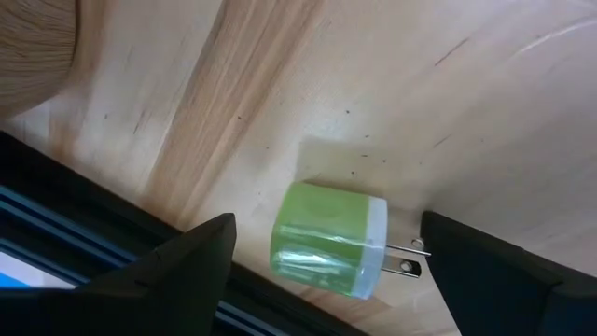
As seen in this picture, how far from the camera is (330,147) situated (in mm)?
99

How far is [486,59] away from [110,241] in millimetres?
152

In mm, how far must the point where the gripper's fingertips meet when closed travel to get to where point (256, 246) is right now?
49

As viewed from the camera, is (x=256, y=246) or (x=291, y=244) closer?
(x=291, y=244)

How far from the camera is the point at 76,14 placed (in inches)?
3.47

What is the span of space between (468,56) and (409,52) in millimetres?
14

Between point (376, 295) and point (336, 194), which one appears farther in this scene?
point (376, 295)

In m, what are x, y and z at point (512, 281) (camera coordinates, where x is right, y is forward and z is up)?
(0.046, 0.065, -0.024)

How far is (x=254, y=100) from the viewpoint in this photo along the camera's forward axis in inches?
3.71

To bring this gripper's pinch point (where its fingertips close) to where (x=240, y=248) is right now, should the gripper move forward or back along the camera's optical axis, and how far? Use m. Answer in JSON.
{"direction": "forward", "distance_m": 0.037}

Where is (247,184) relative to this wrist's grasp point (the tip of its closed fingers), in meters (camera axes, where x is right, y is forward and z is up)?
(-0.031, 0.008, 0.014)

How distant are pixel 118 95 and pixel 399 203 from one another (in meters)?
0.106

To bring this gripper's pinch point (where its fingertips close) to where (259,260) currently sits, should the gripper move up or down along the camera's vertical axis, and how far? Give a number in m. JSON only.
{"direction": "down", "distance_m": 0.025}

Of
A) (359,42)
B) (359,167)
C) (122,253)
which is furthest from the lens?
(122,253)

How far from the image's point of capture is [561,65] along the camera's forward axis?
0.070 metres

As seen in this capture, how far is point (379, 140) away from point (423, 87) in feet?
0.066

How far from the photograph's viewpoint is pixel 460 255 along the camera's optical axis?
0.083 meters

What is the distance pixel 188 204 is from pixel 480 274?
0.112m

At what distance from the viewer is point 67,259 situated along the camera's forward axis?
0.161 meters

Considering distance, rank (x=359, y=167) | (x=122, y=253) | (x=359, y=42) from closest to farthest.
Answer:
(x=359, y=42), (x=359, y=167), (x=122, y=253)

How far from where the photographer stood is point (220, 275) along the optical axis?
0.094 m

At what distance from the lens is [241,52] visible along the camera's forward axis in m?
0.085

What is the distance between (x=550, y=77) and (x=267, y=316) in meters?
0.144

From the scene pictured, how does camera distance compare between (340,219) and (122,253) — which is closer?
(340,219)

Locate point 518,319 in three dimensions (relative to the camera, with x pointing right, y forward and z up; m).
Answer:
(0.047, 0.064, -0.032)

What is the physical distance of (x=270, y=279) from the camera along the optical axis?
0.520 ft

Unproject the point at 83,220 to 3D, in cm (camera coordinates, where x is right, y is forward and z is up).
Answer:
(-9.3, 12.8, -2.1)
